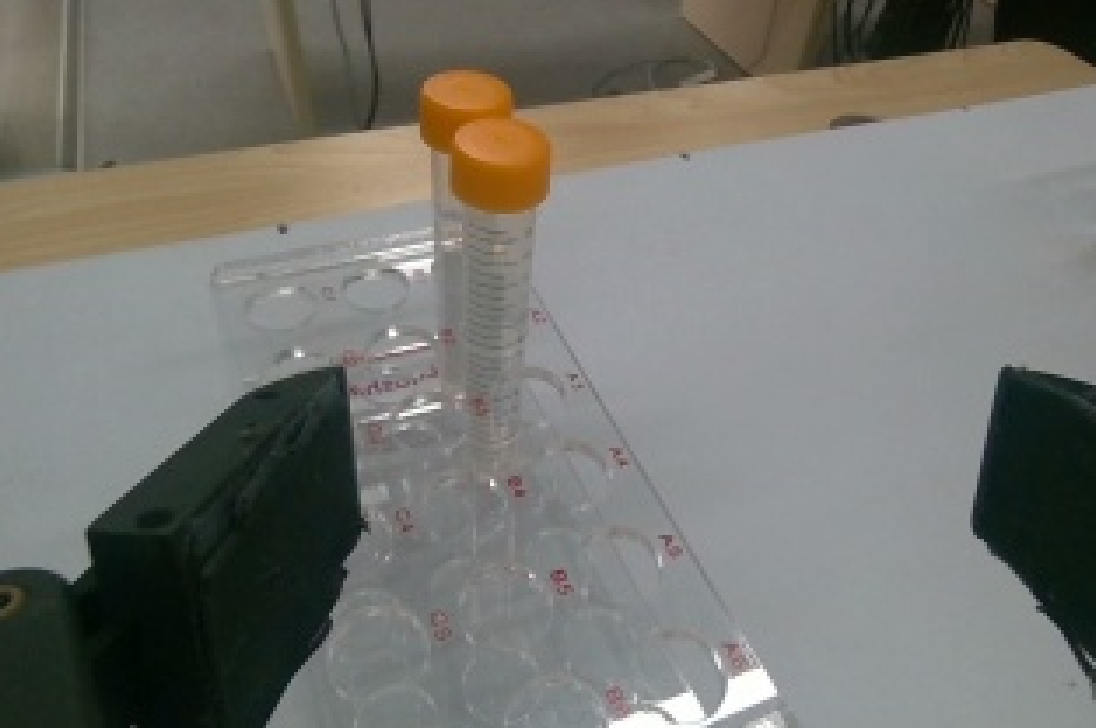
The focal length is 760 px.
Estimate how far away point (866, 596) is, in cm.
23.1
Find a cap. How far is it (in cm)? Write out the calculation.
Position in the image: (460, 96)
Edges: (423, 124), (497, 78)
Size in pixels = sqrt((497 - 423)^2 + (124 - 78)^2) = 87 px
Physical size: about 2.1 cm
Depth = focal length * physical size / size in pixels = 760 * 2.1 / 87 = 18.3 cm
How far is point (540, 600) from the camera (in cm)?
14.5
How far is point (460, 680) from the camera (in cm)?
13.3
